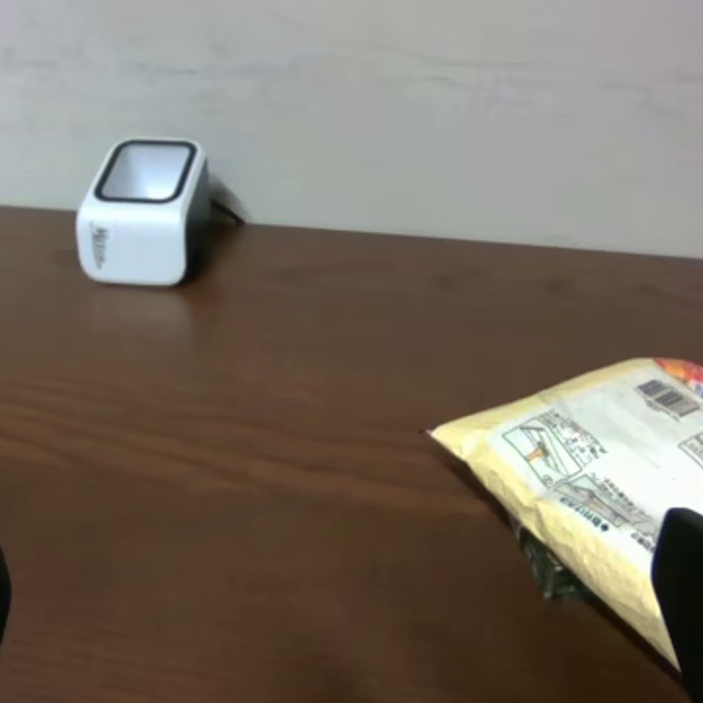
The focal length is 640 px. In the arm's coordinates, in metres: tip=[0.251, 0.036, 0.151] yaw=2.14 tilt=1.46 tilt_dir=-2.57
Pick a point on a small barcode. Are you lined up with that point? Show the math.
Small barcode: pixel (678, 403)
Going straight down, the gripper lands: below the picture
Offset right in the picture ≈ 0.168 m
Offset up in the picture ≈ 0.180 m
Picture right, in the arm's axes = (cos(yaw), sin(yaw)) = (cos(2.14), sin(2.14)) = (-0.539, 0.842)
Picture up, in the arm's axes = (-sin(yaw), cos(yaw)) = (-0.842, -0.539)
Move = offset right × picture right + offset up × picture up = 0.168 × (-0.539, 0.842) + 0.180 × (-0.842, -0.539) = (-0.242, 0.044) m
Target = tip + move = (0.251, 0.036) + (-0.242, 0.044) = (0.009, 0.080) m
Distance to move = √((-0.242)² + 0.044²) = 0.246 m
Lined up (within 0.02 m)? 0.246 ≥ 0.02, so no
